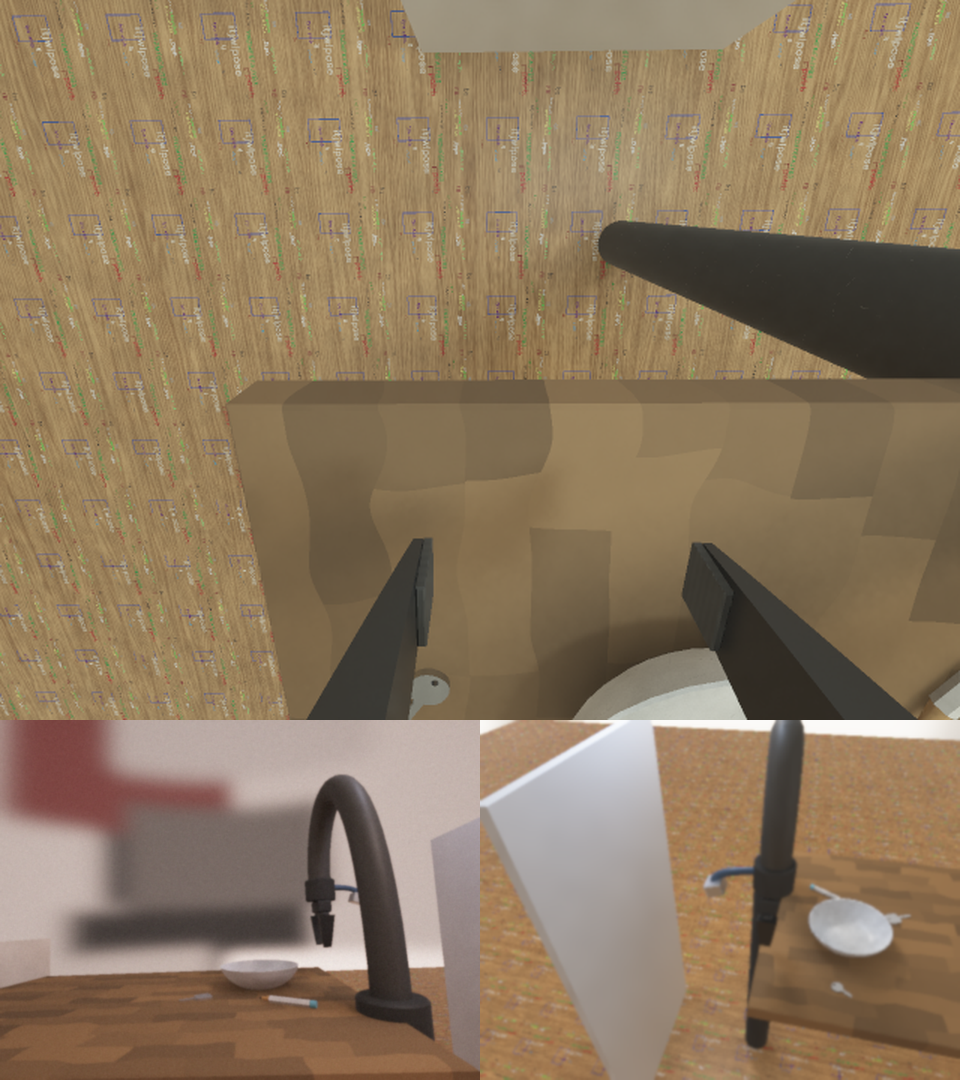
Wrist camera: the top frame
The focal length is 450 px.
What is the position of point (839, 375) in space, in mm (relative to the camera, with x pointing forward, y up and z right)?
(1005, -35, 800)

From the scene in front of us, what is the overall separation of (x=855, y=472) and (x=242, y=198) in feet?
3.350

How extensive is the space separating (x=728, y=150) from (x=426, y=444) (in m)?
0.948

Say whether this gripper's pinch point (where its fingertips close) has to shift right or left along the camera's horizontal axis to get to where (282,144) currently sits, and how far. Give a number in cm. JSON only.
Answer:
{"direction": "left", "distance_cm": 40.0}

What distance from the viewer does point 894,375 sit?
0.261 meters

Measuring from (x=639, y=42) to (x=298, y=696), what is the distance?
973 mm

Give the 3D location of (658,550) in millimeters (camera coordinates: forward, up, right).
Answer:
(197, -83, 78)

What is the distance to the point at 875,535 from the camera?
7.60 inches

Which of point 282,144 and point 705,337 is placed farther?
point 705,337

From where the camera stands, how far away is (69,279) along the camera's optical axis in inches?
37.63

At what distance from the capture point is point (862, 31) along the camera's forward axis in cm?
80.0

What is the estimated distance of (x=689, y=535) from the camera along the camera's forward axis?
19.4 centimetres

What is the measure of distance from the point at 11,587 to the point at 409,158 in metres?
1.557

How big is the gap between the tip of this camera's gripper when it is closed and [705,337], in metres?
0.989

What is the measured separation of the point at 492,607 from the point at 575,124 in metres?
0.869

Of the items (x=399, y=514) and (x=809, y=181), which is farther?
(x=809, y=181)

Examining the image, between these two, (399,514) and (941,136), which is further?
(941,136)

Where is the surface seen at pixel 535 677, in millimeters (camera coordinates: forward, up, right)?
(222, -156, 28)

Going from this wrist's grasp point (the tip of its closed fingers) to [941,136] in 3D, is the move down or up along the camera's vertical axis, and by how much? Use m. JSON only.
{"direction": "up", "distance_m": 0.474}

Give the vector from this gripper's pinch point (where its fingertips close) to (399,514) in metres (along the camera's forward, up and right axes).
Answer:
(0.075, -0.012, -0.055)

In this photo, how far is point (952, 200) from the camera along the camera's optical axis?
2.908 ft

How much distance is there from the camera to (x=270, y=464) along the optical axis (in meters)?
0.185

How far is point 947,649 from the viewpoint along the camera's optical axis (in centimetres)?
21.3

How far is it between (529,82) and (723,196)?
1.431 ft

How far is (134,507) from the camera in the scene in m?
1.138
